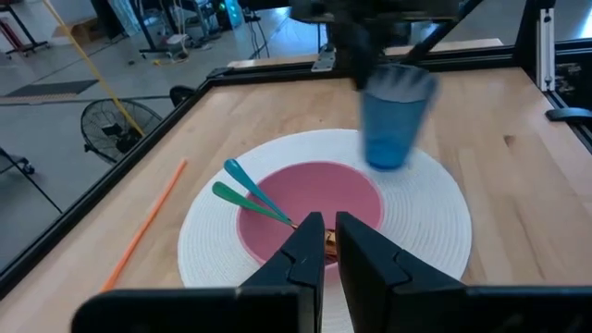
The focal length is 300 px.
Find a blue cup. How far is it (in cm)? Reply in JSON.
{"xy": [401, 87], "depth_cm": 34.4}
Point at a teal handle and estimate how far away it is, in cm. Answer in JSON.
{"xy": [233, 167], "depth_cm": 33.6}
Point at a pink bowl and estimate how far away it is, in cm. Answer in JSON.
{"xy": [326, 188], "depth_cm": 35.7}
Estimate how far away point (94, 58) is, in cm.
507.4
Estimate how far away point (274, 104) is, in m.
0.66
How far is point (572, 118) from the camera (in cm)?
44.6
